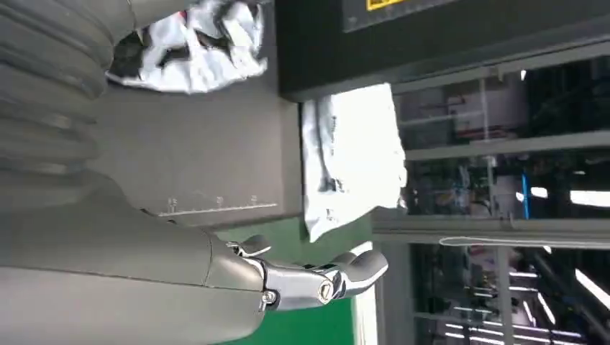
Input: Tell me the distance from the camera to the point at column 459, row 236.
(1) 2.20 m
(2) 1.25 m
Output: (1)
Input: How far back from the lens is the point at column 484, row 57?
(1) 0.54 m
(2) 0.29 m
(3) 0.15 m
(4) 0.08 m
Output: (2)
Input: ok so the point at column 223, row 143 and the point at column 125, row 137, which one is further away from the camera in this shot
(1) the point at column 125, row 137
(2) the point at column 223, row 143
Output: (2)
